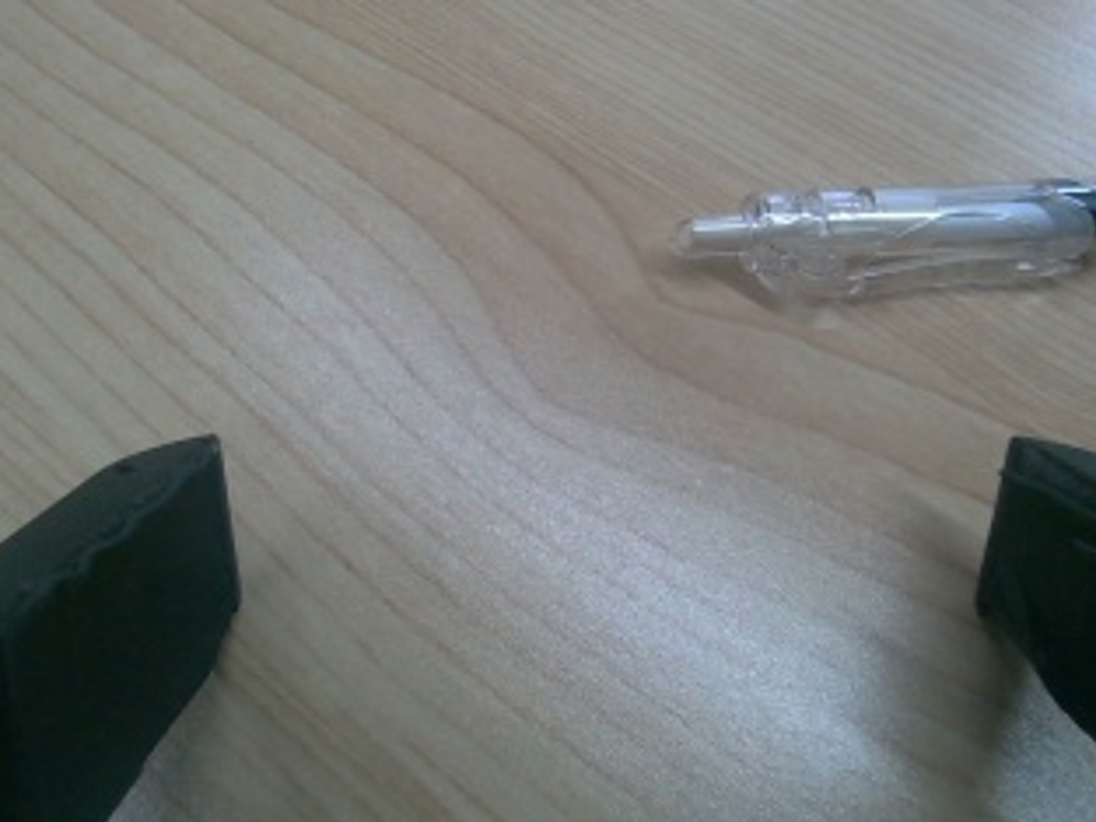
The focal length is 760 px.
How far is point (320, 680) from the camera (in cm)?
9.2
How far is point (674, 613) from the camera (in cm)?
9.5
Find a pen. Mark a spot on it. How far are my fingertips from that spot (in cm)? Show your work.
Where the fingertips would meet: pixel (597, 477), depth ≈ 11.2 cm
Pen: pixel (989, 239), depth ≈ 11.2 cm
Ahead = object depth - fingertip depth = 11.2 - 11.2 = 0.0 cm
Right of the fingertips ≈ 5.8 cm
Down from the fingertips ≈ -3.5 cm
Straight-line distance = sqrt(ahead^2 + right^2 + down^2) = sqrt(0.0^2 + 5.8^2 + (-3.5)^2) = 6.8 cm
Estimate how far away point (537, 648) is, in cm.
9.3
